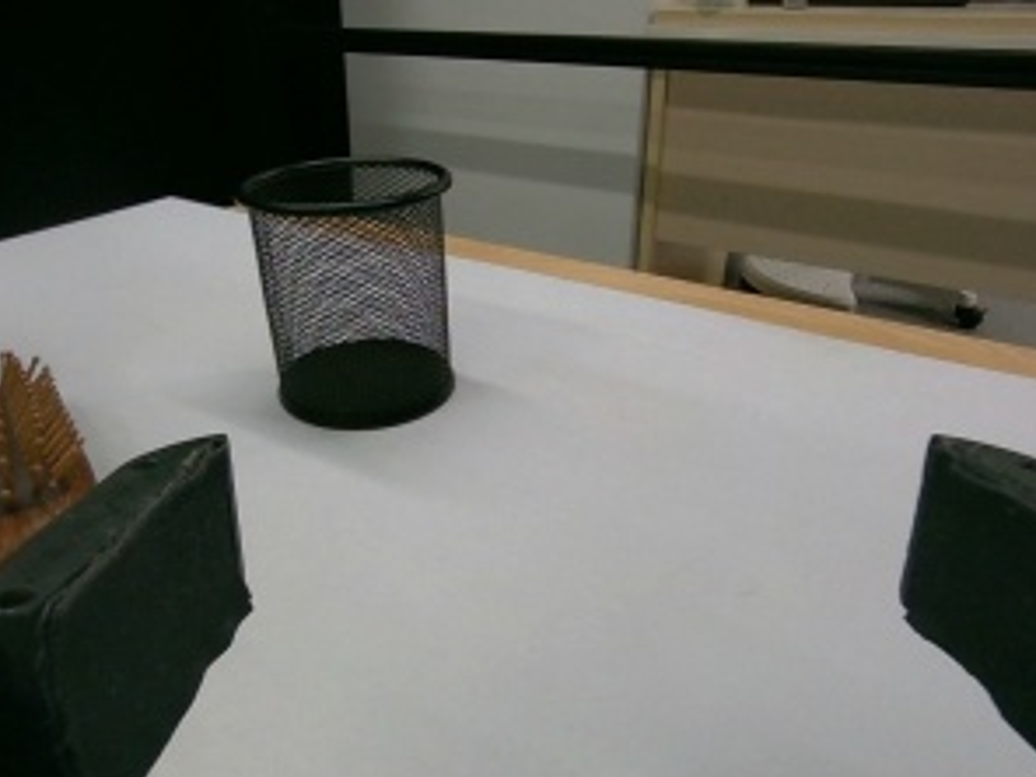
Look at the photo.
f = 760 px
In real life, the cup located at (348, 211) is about 12.7 centimeters long.
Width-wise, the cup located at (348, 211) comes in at 7.7 centimeters.
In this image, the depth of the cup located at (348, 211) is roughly 28.8 centimeters.
